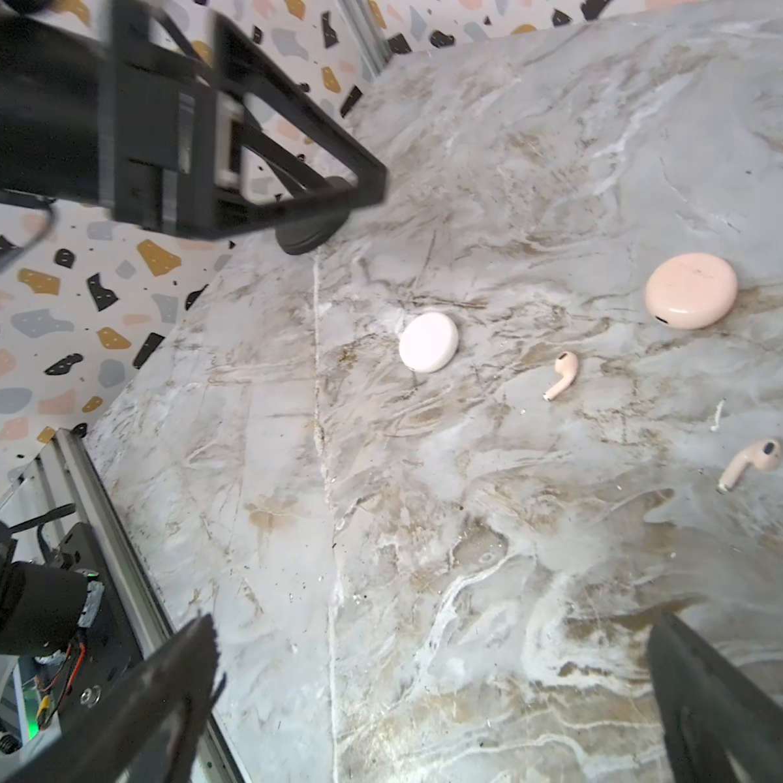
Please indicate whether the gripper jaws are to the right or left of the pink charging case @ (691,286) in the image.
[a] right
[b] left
[b]
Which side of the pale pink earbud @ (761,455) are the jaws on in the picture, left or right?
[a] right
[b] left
[b]
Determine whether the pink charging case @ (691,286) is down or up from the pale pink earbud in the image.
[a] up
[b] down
[a]
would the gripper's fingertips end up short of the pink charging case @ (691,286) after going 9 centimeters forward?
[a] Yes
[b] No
[a]
